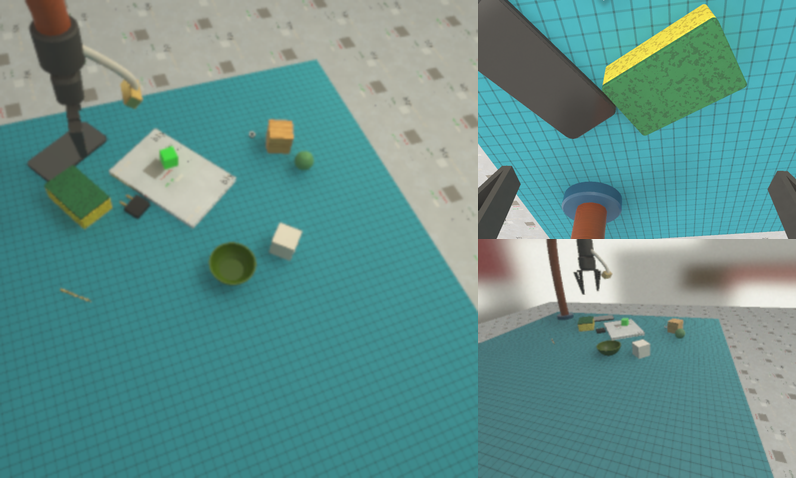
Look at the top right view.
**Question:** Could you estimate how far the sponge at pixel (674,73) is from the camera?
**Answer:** 203 millimeters

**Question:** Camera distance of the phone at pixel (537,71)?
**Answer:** 237 millimeters

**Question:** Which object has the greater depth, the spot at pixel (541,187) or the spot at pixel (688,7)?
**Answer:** The spot at pixel (541,187)

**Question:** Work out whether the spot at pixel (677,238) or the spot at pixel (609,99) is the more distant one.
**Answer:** The spot at pixel (677,238)

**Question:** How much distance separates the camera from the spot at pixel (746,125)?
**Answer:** 294 millimeters

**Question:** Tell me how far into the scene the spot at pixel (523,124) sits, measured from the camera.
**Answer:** 290 millimeters

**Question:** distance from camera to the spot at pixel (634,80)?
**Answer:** 208 millimeters

